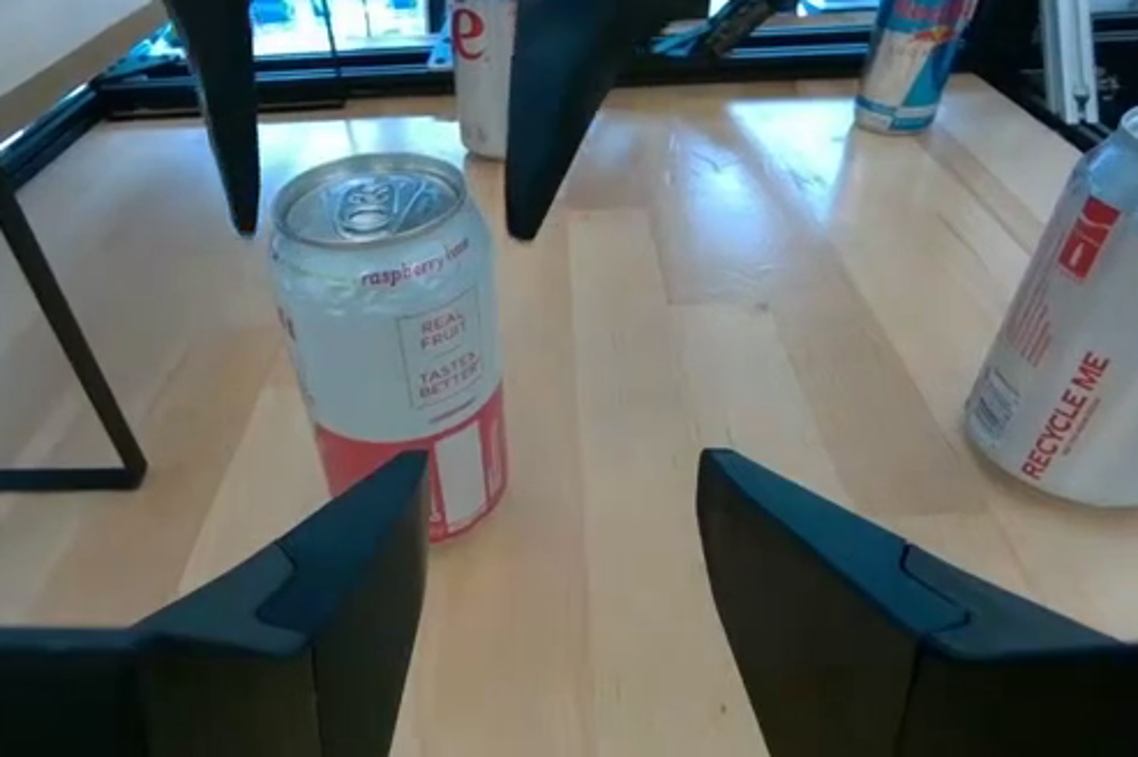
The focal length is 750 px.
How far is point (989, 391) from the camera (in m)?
0.261
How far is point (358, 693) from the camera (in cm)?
7.0
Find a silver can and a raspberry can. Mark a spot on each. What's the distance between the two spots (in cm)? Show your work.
Silver can: at (1111, 305), depth ≈ 21.3 cm
Raspberry can: at (388, 342), depth ≈ 19.9 cm
Offset across the image ≈ 20.6 cm
Depth offset = 21.3 − 19.9 = 1.4 cm
Distance = √(offset across the image² + depth offset²) = √(20.6² + 1.4²) = 20.6 cm
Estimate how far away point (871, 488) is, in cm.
26.9
